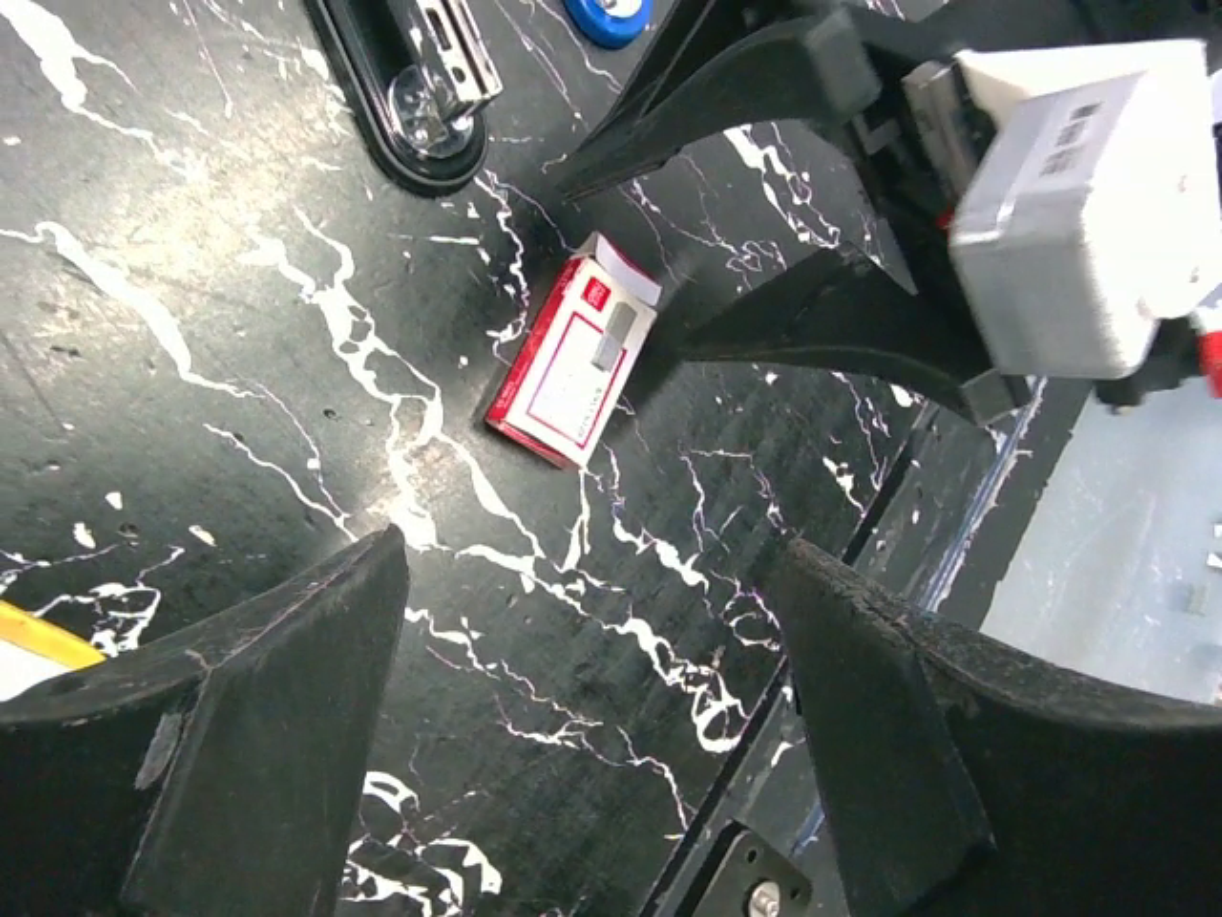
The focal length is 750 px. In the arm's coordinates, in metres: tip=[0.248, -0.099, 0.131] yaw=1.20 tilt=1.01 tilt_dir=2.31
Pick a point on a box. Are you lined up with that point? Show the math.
Box: pixel (554, 405)
Where the gripper would land if lowered straight down: (384, 517)
Error right in the picture ≈ 0.053 m
Error up in the picture ≈ 0.038 m
Picture right, in the arm's axes = (cos(yaw), sin(yaw)) = (cos(1.20), sin(1.20)) = (0.362, 0.932)
Picture up, in the arm's axes = (-sin(yaw), cos(yaw)) = (-0.932, 0.362)
Move = error right · picture right + error up · picture up = 0.053 · (0.362, 0.932) + 0.038 · (-0.932, 0.362) = (-0.016, 0.063) m
New position = tip + move = (0.248, -0.099) + (-0.016, 0.063) = (0.232, -0.036) m
Length of the move = √((-0.016)² + 0.063²) = 0.065 m
Lined up (within 0.02 m)? 0.065 ≥ 0.02, so no
